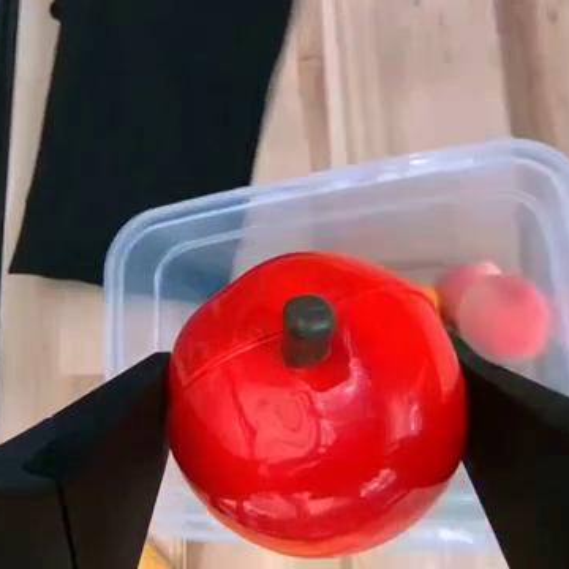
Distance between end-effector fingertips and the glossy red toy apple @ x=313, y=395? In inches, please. Roughly 1.2 in
